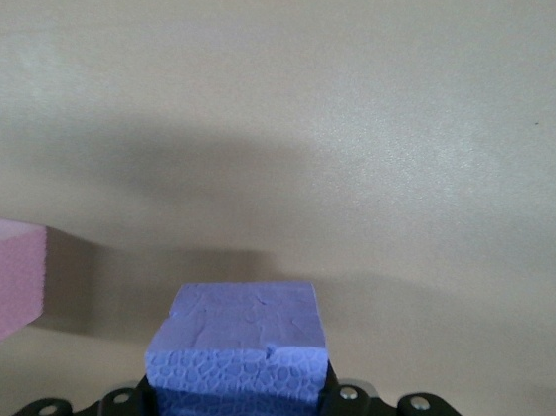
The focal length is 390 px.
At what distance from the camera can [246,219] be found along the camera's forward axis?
224 mm

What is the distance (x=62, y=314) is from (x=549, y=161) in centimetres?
30.1

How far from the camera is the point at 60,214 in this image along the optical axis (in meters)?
0.228

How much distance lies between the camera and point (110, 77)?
0.705 feet

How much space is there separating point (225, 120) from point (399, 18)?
0.350 ft

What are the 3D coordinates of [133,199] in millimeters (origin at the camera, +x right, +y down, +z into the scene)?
(-85, -5, 225)

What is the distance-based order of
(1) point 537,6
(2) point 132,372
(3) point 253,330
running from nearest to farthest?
(3) point 253,330 < (1) point 537,6 < (2) point 132,372

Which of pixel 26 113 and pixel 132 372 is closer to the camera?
pixel 26 113

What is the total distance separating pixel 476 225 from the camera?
219mm

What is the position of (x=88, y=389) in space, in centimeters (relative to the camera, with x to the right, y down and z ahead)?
(-12.4, 11.9, 24.4)

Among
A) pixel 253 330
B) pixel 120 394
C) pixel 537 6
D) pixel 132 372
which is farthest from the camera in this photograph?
pixel 132 372

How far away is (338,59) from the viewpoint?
20.9 cm

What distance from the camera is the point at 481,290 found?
224mm

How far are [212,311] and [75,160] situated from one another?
13.5 centimetres

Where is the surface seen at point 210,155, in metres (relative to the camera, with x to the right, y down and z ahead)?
(-0.038, -0.030, 0.219)

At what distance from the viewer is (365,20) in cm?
20.5

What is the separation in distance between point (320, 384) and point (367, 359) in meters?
0.128

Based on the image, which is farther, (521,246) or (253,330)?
(521,246)

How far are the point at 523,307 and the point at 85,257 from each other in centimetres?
26.4

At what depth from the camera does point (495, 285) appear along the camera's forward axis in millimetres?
223

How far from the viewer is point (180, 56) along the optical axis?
0.212 metres

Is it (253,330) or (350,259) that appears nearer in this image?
(253,330)

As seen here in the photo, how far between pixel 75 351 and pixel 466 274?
0.809ft
